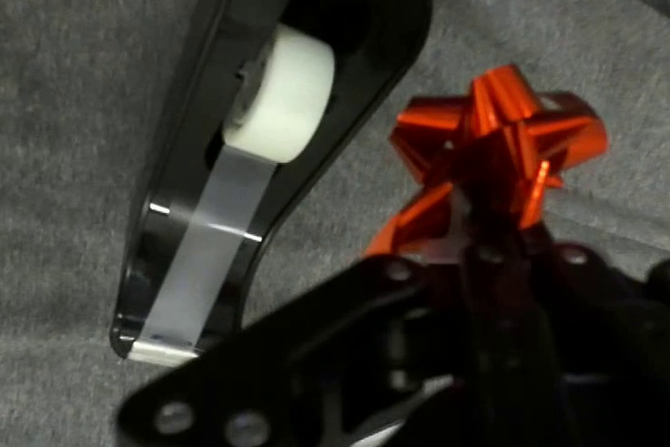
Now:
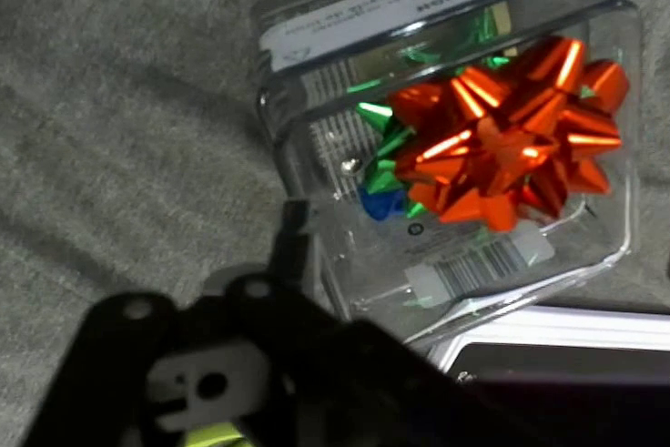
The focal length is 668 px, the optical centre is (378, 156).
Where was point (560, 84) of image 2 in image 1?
out of view
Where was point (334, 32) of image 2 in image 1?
out of view
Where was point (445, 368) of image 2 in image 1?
out of view
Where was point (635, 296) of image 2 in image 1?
out of view
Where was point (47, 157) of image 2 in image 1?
[453, 66]
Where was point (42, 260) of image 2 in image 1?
hidden
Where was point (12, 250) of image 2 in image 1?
hidden
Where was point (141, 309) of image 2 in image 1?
on the gripper
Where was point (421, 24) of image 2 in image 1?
out of view
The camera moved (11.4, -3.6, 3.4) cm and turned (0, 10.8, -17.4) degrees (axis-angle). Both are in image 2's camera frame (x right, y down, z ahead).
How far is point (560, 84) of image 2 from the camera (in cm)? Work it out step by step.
Match in image 1: out of view, so can't triangulate
Estimated depth ~ 16.9 cm
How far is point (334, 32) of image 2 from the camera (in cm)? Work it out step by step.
Match in image 1: out of view, so can't triangulate
Estimated depth ~ 20.0 cm
